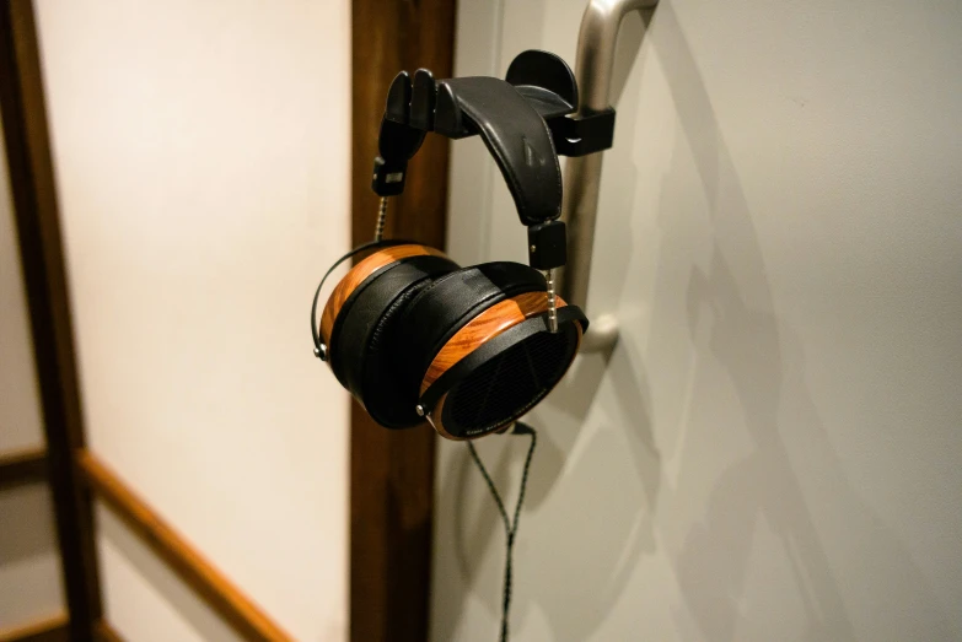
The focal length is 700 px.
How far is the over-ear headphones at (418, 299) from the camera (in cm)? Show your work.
Edges: (457, 77), (457, 441)
Real span ≈ 25.3 cm
Span in the image = 441 - 77 = 364 px
Depth = focal length · real span / span in the image = 700 · 25.3 / 364 = 48.7 cm
